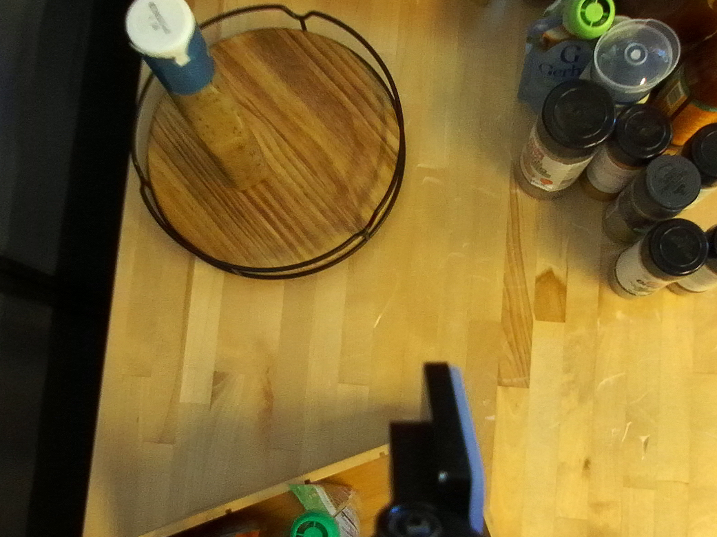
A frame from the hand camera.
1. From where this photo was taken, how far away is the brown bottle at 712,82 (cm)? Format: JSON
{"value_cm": 54.8}
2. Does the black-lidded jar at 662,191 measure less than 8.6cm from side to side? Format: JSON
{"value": true}
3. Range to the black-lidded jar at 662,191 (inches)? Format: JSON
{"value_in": 21.2}
